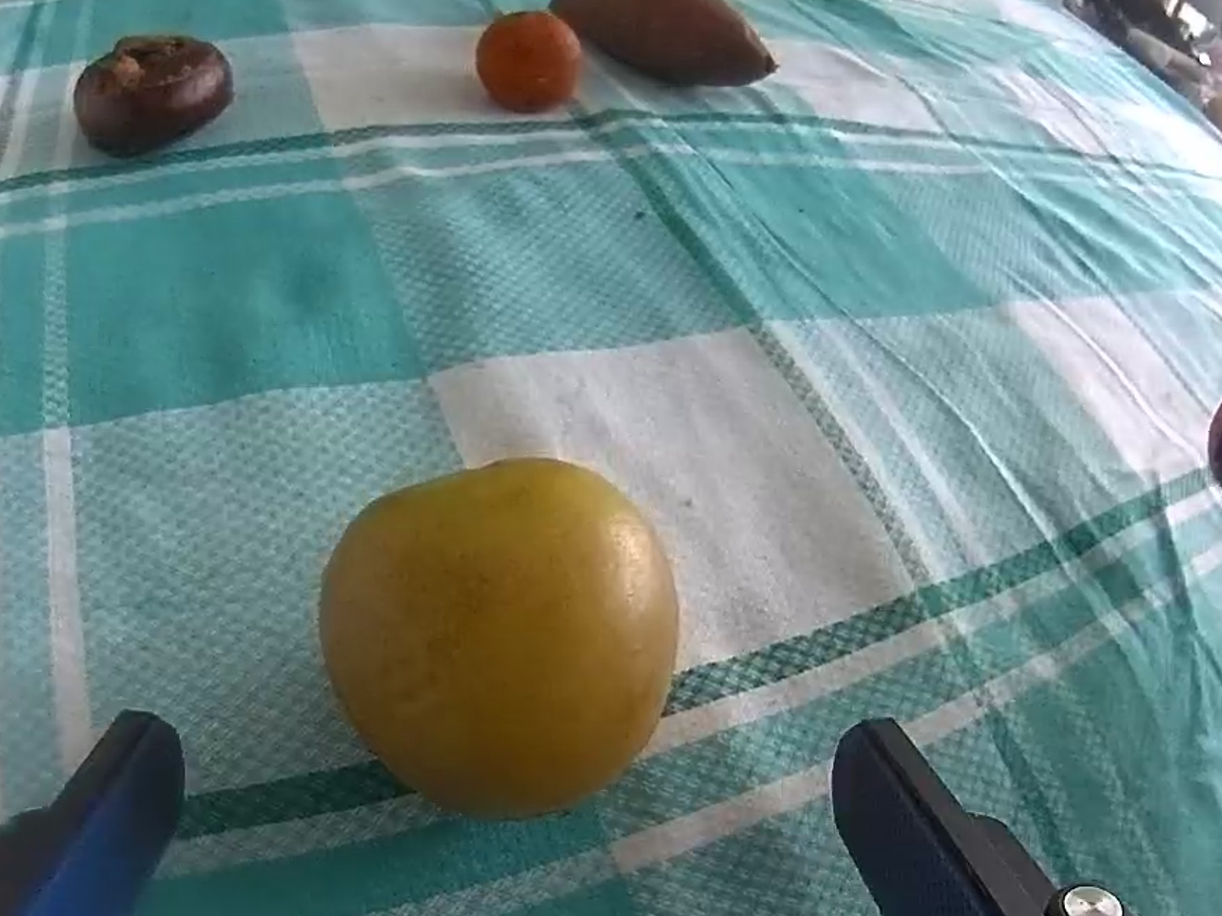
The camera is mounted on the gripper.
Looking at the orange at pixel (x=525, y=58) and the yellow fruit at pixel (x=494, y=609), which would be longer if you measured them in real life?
yellow fruit
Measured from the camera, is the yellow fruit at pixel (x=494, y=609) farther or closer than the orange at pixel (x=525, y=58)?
closer
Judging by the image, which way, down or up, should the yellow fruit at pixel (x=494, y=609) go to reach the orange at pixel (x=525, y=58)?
up
